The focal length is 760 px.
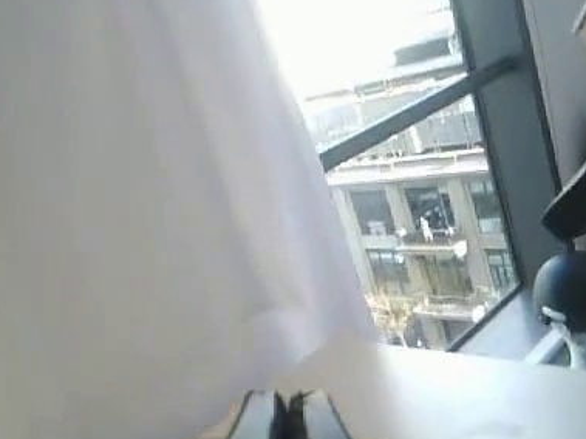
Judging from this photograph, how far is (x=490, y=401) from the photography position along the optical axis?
0.908m

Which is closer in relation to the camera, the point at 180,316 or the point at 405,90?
the point at 180,316

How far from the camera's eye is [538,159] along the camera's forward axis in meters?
2.381

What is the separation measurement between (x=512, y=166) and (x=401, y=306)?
583 mm

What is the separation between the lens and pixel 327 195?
1213mm

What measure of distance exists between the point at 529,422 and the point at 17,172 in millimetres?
648

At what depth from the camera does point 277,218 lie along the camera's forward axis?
119.8 centimetres

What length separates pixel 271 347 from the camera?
117.6 centimetres

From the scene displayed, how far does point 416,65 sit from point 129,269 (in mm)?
1486

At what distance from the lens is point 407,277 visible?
2587 mm

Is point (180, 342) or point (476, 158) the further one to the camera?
point (476, 158)

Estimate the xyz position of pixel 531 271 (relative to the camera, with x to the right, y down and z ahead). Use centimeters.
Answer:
(78.3, 17.1, 252.6)

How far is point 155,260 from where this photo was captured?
102.7cm

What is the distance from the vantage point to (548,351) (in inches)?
84.85

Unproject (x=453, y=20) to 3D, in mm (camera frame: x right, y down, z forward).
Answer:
(485, -599, 2340)

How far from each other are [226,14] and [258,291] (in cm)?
41.6

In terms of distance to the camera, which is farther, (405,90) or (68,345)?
(405,90)

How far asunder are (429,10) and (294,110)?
1254 mm

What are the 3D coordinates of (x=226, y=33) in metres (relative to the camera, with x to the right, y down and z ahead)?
(-0.097, -0.271, 1.118)

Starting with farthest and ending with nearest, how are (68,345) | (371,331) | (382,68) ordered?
(382,68)
(371,331)
(68,345)

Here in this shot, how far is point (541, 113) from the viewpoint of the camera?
2314mm

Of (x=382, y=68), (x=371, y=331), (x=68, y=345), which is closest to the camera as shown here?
(x=68, y=345)

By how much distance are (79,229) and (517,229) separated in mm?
1851
